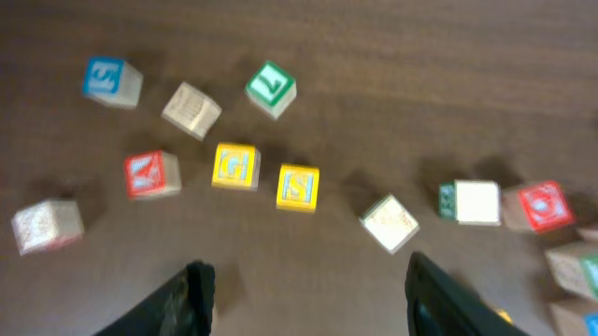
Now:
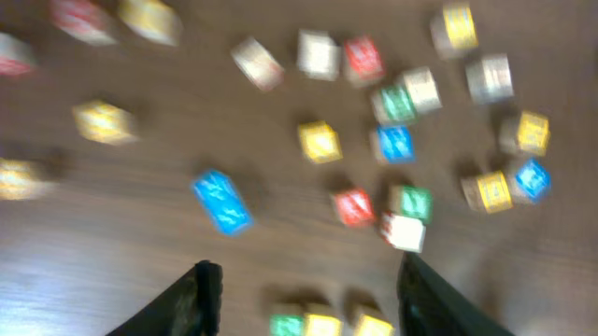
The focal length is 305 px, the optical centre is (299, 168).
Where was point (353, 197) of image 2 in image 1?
out of view
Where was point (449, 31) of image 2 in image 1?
out of view
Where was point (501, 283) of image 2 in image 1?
out of view
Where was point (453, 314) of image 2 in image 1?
on the gripper
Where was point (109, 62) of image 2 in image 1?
[169, 219]
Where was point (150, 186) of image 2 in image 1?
out of view
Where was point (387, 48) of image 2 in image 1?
[539, 167]
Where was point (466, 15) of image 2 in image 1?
out of view
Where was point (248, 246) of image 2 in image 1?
out of view
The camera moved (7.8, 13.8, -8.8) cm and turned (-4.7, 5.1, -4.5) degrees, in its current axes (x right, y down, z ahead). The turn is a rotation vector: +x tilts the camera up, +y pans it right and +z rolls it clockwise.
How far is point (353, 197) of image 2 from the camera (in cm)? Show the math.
Same point in image 1: out of view, so can't triangulate
Depth by eye ≈ 32.3 cm
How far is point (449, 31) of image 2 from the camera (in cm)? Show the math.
Same point in image 1: out of view, so can't triangulate
Depth by eye ≈ 33.8 cm
